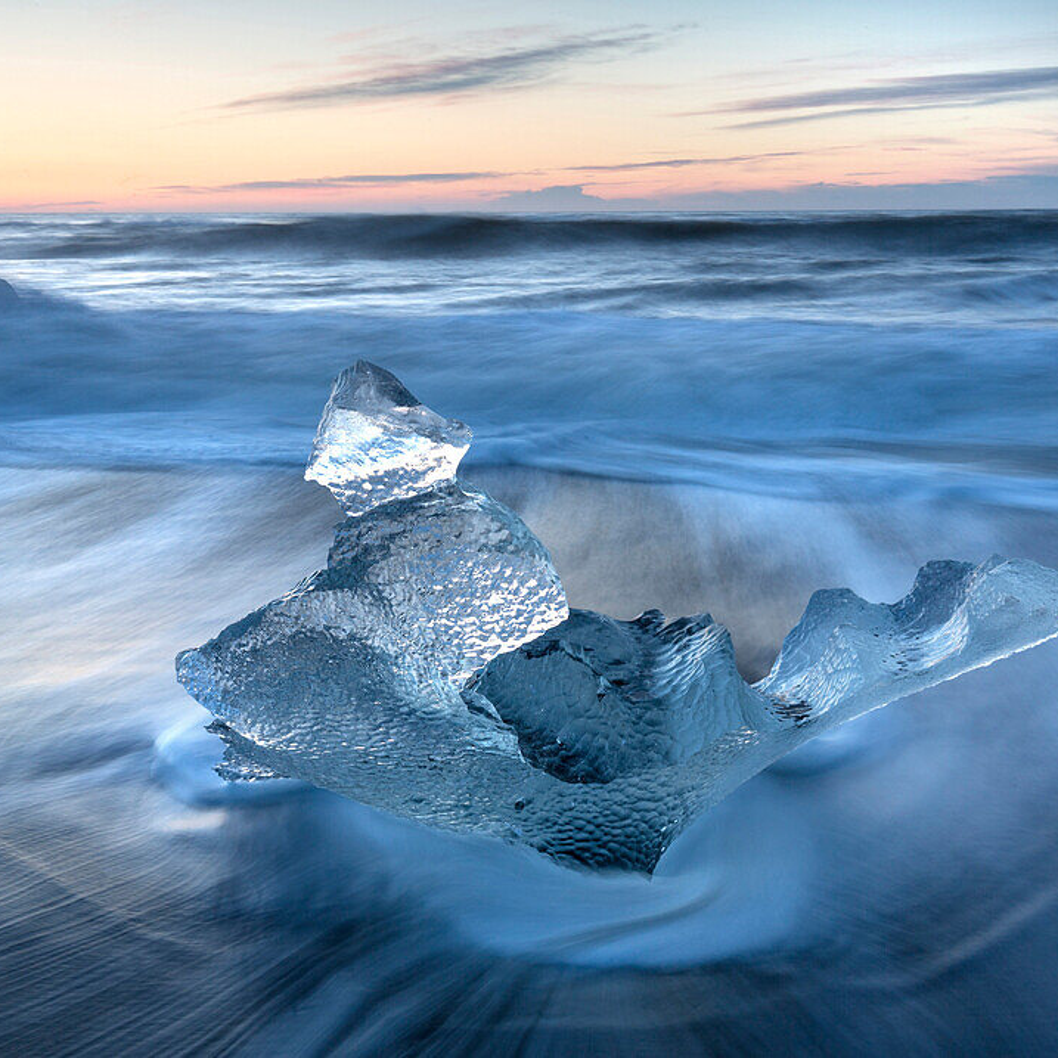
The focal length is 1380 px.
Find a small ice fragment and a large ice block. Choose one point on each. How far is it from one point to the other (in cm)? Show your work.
Small ice fragment: at (381, 441), depth ≈ 137.5 cm
Large ice block: at (540, 676), depth ≈ 136.1 cm
Gap in the image plane ≈ 28.0 cm
Depth gap = 137.5 − 136.1 = 1.4 cm
Straight-line distance = √(gap in the image plane² + depth gap²) = √(28.0² + 1.4²) = 28.0 cm
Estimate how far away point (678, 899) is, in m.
1.444
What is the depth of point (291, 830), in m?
1.577
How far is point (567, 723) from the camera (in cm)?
134.6
